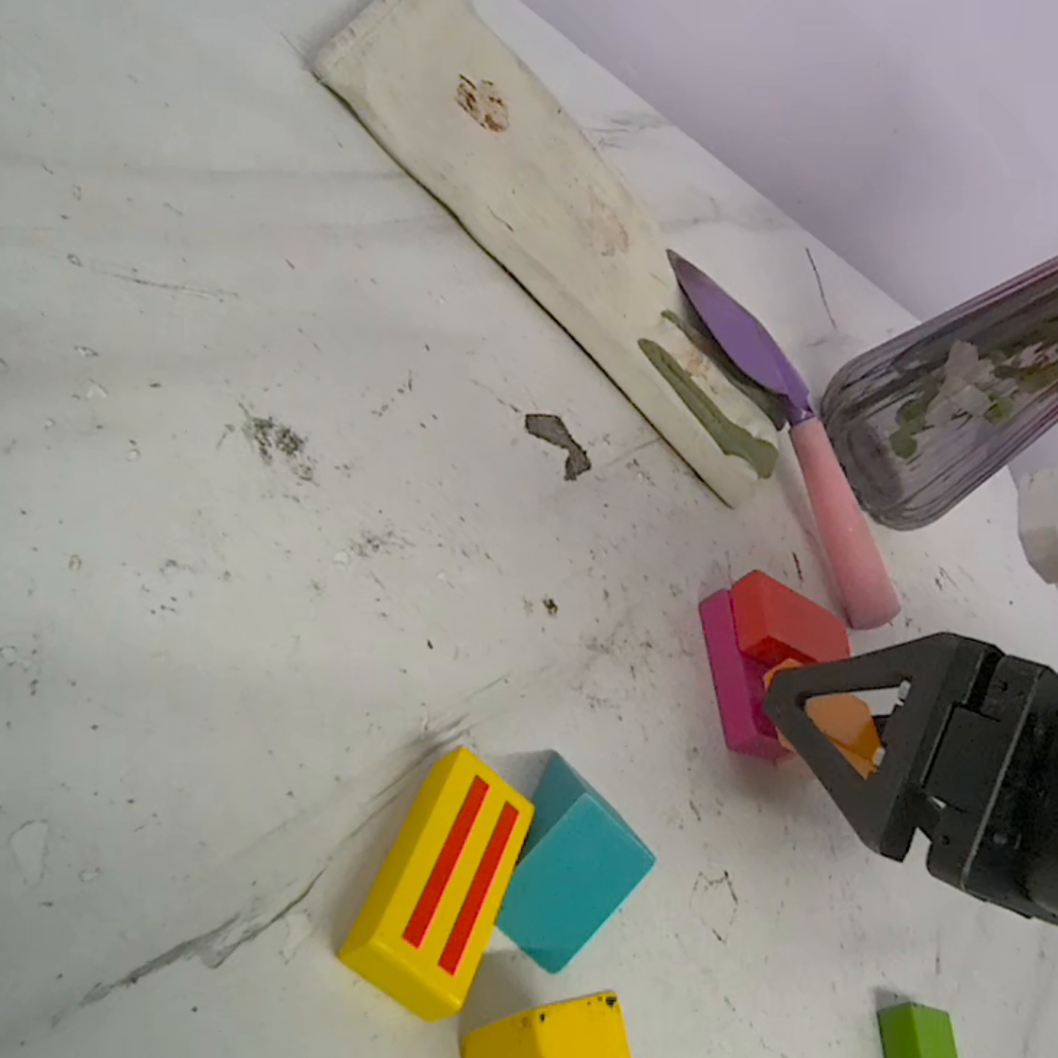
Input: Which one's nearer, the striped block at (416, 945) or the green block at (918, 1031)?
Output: The striped block
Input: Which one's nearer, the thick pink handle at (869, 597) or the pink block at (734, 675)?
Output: The pink block
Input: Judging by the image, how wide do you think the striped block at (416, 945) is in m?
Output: 0.030 meters
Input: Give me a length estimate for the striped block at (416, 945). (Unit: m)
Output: 0.058 meters
